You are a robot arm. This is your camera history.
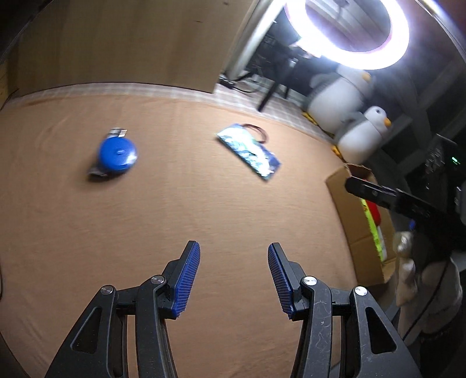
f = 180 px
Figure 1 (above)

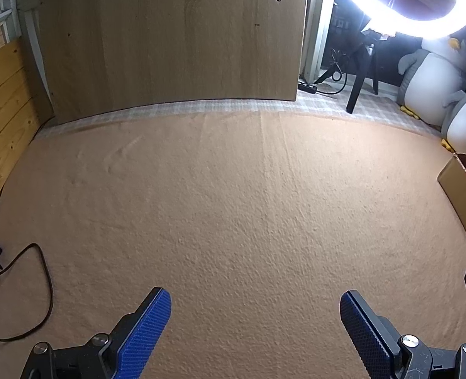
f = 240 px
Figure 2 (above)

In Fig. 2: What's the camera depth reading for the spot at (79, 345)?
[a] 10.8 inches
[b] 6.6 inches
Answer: [b] 6.6 inches
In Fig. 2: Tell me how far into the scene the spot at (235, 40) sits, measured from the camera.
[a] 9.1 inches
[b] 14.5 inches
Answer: [b] 14.5 inches
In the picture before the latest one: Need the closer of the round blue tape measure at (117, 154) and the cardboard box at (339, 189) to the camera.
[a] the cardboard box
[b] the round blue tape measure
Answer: [b] the round blue tape measure
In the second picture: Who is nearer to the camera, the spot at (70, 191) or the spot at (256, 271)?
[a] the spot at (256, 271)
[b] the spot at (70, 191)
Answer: [a] the spot at (256, 271)
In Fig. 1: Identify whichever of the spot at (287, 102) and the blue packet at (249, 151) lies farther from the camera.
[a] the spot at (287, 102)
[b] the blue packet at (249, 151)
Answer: [a] the spot at (287, 102)
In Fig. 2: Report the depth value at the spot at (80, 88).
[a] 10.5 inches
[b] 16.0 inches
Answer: [b] 16.0 inches
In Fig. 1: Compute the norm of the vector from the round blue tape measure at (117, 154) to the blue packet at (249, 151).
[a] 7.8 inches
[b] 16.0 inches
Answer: [a] 7.8 inches
